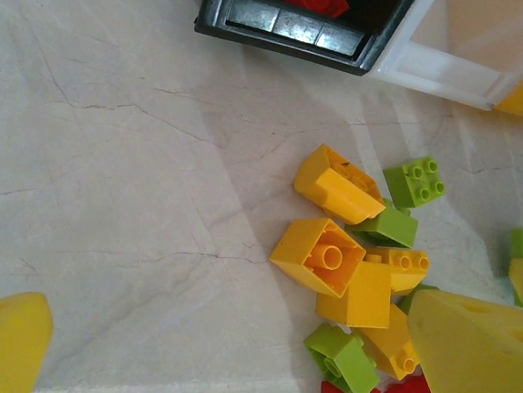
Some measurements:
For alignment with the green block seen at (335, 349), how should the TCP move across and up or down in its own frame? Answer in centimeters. Move 6.3 centimetres right and 10.8 centimetres down.
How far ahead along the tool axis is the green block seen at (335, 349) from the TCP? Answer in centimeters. About 7.2 centimetres.
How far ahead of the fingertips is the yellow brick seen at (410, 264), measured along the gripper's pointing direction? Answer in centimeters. The yellow brick seen at (410, 264): 11.0 centimetres.
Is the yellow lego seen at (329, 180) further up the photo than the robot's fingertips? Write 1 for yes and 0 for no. 1.
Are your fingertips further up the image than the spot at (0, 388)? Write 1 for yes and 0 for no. 1.
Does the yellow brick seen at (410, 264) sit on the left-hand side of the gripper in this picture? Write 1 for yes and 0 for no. 0
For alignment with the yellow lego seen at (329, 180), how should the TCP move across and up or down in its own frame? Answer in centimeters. It's 6.1 centimetres right and 2.4 centimetres down.
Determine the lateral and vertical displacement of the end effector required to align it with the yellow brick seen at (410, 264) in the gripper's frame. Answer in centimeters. Move 11.7 centimetres right and 7.8 centimetres down.
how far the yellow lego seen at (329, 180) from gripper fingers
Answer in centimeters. Something like 13.8 centimetres.
